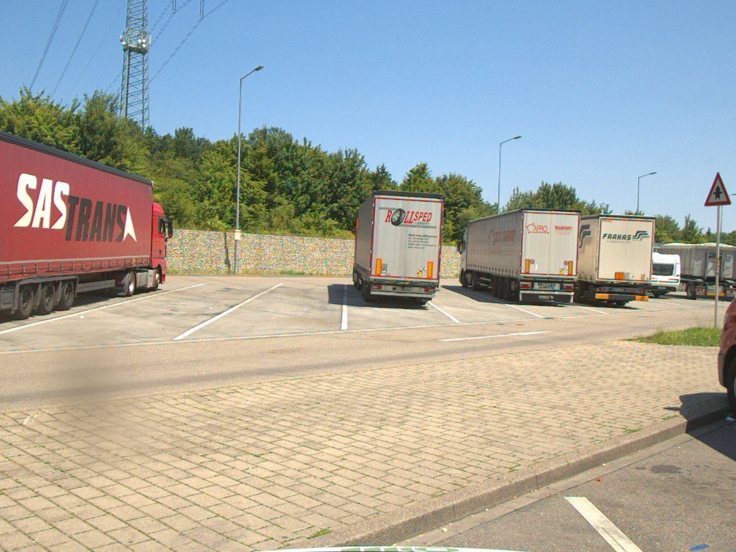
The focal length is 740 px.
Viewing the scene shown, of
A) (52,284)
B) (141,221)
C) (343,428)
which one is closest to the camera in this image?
(343,428)

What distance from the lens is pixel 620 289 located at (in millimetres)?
33454

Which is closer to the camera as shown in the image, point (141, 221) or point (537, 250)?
point (141, 221)

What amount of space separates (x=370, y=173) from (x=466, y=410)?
2247 inches

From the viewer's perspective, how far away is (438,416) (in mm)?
7227

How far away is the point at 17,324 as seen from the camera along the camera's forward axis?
54.7 ft

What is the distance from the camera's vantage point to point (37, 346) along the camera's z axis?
13672mm

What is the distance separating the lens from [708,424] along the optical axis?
778 centimetres

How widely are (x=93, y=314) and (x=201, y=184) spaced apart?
33.2 meters

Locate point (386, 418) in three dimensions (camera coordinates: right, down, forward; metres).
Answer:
(0.17, 1.28, 6.98)

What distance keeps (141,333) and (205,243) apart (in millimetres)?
31511

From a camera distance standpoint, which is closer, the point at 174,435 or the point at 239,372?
the point at 174,435

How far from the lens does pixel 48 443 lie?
567cm

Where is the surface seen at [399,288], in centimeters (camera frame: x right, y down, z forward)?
(114, 44, 2697)

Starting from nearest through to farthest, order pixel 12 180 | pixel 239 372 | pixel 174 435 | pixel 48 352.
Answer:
pixel 174 435 → pixel 239 372 → pixel 48 352 → pixel 12 180

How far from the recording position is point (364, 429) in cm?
644

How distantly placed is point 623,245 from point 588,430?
28044mm

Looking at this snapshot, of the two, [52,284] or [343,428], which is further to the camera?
[52,284]

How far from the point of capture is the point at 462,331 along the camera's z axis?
743 inches

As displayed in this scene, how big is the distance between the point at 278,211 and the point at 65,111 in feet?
53.1

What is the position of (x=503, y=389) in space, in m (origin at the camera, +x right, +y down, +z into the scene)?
(1.61, 1.29, 8.90)

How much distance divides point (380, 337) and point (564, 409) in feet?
29.9

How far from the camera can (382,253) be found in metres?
26.6
